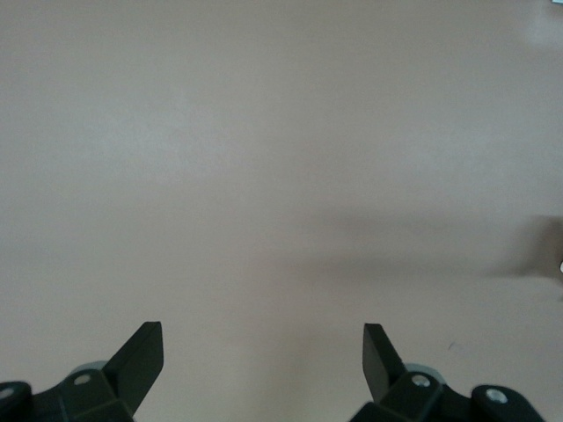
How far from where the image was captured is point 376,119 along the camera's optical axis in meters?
0.606

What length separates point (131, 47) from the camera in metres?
0.572

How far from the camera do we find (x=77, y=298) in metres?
0.616

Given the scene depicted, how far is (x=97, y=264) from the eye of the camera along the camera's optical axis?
611 millimetres

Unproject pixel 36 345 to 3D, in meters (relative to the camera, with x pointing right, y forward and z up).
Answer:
(-0.456, 0.623, -0.242)

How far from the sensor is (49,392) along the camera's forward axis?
0.106 m

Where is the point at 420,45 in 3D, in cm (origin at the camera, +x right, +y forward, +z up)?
(23.9, 59.4, 29.8)

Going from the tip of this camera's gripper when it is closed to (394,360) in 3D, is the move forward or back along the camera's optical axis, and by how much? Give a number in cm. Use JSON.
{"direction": "back", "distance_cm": 4.7}

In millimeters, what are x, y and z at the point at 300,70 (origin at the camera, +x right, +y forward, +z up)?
(28, 590, 250)

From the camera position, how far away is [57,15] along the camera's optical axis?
0.560 m

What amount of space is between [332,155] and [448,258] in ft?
0.970

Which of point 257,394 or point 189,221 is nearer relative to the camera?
point 189,221

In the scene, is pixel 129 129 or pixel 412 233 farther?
pixel 412 233

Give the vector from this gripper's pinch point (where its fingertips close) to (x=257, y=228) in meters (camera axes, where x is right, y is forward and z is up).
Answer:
(-0.038, 0.454, 0.038)

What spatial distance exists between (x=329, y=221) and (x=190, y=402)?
43.8cm

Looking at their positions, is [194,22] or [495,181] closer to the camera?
[194,22]

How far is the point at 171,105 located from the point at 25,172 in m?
0.280

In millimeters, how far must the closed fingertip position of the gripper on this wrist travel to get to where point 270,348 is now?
519

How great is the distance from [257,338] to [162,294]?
0.195m

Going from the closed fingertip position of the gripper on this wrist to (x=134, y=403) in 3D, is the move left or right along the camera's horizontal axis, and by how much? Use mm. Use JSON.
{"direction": "left", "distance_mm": 44}

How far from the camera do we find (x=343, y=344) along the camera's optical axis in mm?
652

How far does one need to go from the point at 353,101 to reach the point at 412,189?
19.2 cm

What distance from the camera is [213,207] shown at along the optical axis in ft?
2.002

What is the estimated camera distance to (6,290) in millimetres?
608

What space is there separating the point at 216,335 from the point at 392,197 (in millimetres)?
416
